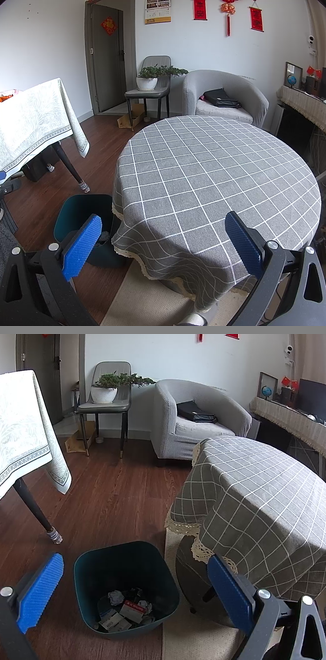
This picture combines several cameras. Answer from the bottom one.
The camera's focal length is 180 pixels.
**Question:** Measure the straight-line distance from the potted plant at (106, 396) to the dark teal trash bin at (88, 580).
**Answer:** 134.2cm.

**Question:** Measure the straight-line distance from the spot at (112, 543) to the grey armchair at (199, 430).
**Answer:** 92.1cm.

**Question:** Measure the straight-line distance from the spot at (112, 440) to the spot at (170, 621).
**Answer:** 168.6cm.

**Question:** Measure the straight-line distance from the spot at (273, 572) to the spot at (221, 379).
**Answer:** 182.6cm.

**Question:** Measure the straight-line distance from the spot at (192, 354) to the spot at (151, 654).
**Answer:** 209.9cm.

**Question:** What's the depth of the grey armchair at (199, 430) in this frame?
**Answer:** 118.7cm.

